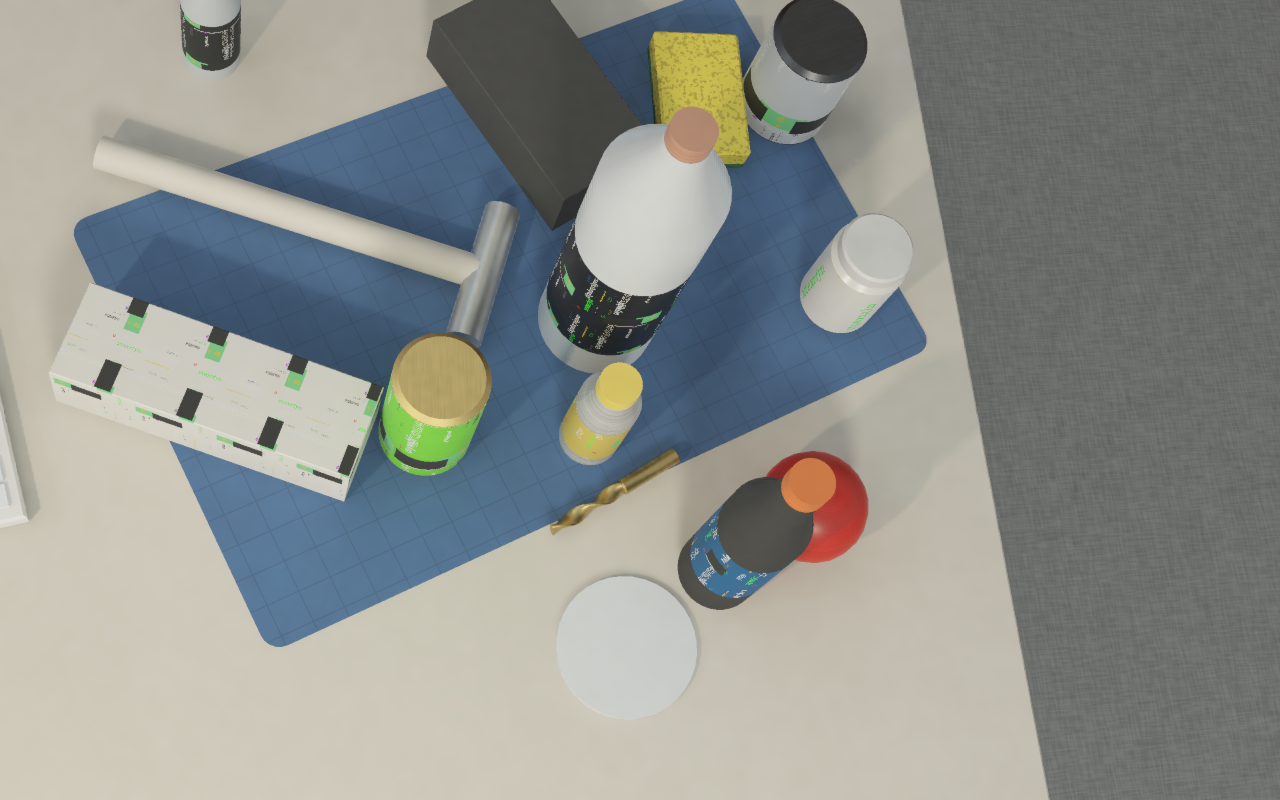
Checking: how far is the coaster seen at (626, 647) from my camera right now? Tell me briefly.
Answer:
Depth: 4.2ft.
Could you estimate how far the spot at (247, 792) is from the camera? Tell me briefly.
Answer:
3.9ft from the camera.
Given 2ft, is the box seen at (531, 96) nearer the camera than that?
Answer:
nope
The spot at (148, 373) — depth? Tell me briefly.
Answer:
Approximately 3.9ft.
How far is the coaster seen at (626, 647) away from the box seen at (531, 96)? Tell me briefly.
Answer:
Around 1.4ft.
